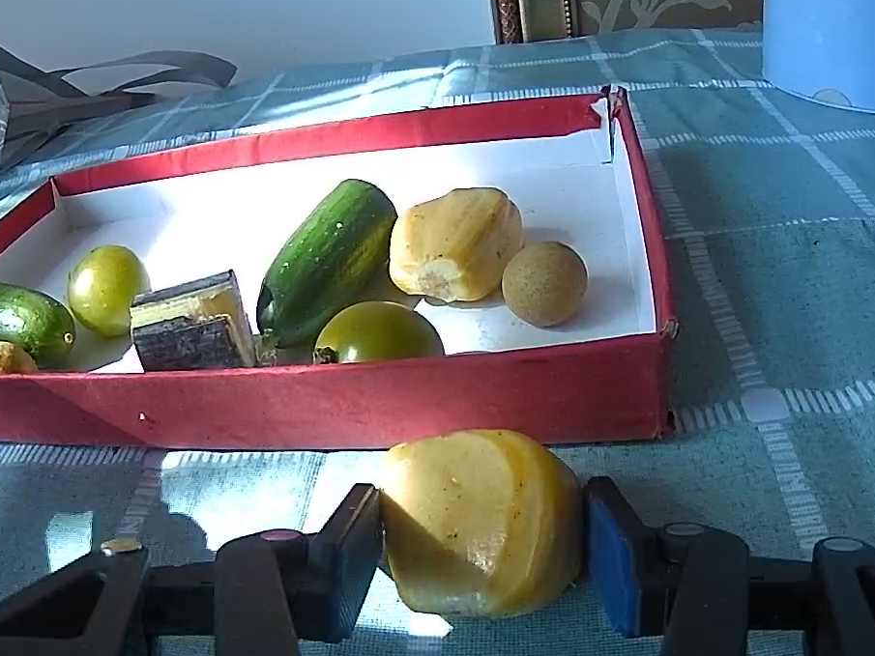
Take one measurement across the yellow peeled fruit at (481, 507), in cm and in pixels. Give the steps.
Real size ≈ 3.6 cm
Edges: (476, 430), (489, 616)
Apparent size = √((489 - 476)² + (616 - 430)²) = 186 px
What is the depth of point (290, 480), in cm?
19.4
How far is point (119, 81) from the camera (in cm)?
59.8
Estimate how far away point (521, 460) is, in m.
0.133
